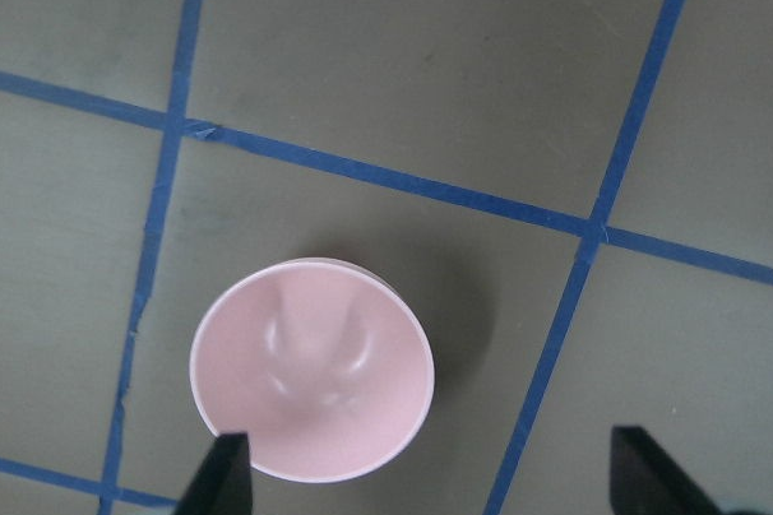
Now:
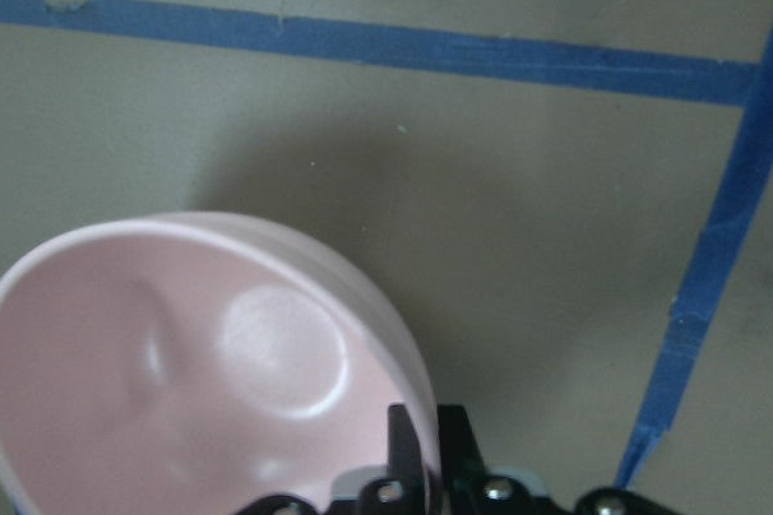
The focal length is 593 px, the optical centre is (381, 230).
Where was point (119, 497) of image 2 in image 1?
out of view
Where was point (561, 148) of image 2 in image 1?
[87, 141]
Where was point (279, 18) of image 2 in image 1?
out of view
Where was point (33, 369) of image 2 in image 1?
out of view
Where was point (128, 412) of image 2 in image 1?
out of view
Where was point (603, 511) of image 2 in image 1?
on the gripper
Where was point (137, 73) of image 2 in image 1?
out of view
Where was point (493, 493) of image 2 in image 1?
on the gripper
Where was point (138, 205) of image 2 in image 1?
out of view
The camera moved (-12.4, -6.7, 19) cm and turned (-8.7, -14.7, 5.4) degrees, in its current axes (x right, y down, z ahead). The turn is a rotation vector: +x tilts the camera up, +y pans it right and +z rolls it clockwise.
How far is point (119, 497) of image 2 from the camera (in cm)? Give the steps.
In image 1: out of view, so can't triangulate
Depth by eye ≈ 17.1 cm
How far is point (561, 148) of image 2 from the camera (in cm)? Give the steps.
In image 1: (87, 141)
Lens distortion: small
Without the rotation = (87, 141) rotated by (8.7, 14.7, -5.4) degrees = (242, 78)
Parallax in x = 242 − 561 = -319 px
Pixels from centre = 242 − 381 = -139 px
Depth = (focal length × move right − pixels from centre × move ahead) / parallax = (593 × (-12.4) − (-139) × 19) / (-319) = (-7353.2 − (-2641)) / (-319) = -4712.2 / (-319) = 14.8 cm
